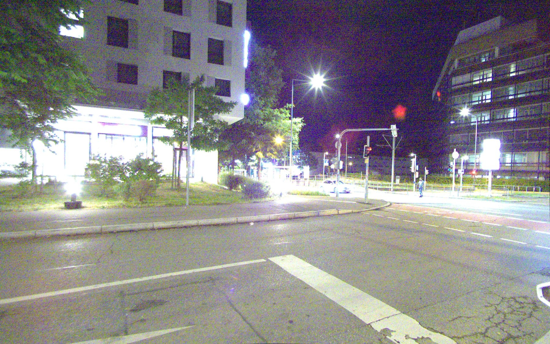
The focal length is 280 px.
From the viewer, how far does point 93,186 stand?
12.5 m

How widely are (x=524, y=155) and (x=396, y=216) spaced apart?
53837mm

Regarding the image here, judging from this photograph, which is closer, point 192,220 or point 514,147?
point 192,220

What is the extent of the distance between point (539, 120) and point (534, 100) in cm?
352

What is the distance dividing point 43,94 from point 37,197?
3355 millimetres

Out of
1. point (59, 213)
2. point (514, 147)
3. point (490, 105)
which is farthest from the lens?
point (490, 105)

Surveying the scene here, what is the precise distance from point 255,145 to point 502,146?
1870 inches

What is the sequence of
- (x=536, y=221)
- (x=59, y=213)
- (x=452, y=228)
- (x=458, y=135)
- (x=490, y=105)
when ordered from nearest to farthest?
1. (x=59, y=213)
2. (x=452, y=228)
3. (x=536, y=221)
4. (x=490, y=105)
5. (x=458, y=135)

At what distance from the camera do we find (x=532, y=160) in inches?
1838

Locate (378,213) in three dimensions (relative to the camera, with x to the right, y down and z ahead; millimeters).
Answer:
(3710, 1393, 10279)

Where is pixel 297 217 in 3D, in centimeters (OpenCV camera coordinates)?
(64, 132, 890)

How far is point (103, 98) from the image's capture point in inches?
717

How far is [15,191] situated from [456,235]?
1309cm

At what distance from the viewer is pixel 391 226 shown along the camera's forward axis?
7889 millimetres

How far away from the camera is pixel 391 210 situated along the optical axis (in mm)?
11350

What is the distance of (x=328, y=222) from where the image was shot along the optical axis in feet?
26.8

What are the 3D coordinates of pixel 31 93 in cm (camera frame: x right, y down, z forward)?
(-825, -259, 947)

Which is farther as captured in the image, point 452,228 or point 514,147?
point 514,147

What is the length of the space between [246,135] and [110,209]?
25201 millimetres

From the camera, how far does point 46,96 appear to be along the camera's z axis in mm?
9591

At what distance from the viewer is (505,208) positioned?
13.4 metres

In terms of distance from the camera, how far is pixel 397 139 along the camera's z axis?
127 ft

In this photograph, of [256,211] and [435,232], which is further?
[256,211]
